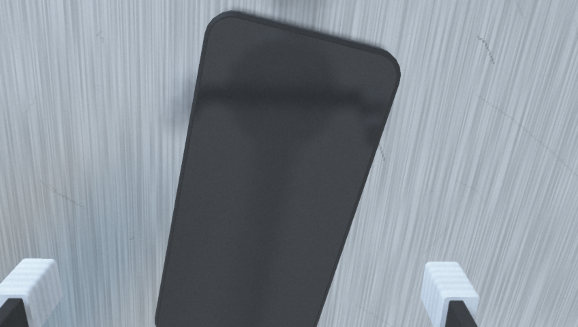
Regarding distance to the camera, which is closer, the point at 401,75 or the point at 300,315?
the point at 401,75

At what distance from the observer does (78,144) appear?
0.669 ft

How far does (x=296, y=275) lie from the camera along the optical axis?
0.217 metres

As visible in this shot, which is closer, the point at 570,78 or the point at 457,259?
the point at 570,78

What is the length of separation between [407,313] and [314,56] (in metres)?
0.135

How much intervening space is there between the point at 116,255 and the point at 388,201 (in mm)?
129

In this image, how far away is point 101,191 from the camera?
0.696ft

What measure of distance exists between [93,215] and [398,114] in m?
0.142

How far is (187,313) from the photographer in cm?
22.6

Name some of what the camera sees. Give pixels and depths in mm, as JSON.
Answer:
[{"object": "phone", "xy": [270, 172], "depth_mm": 198}]

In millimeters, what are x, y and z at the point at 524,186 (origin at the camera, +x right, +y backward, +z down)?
(102, -206, 10)

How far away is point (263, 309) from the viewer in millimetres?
224

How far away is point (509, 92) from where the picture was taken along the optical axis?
0.191 m

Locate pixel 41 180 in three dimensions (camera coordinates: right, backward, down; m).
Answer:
(-0.110, -0.211, 0.008)

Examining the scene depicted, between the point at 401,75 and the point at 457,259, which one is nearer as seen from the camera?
the point at 401,75

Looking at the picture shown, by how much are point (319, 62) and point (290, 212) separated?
6.5cm

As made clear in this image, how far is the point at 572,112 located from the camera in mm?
194

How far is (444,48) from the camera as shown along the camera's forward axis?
18.5 centimetres
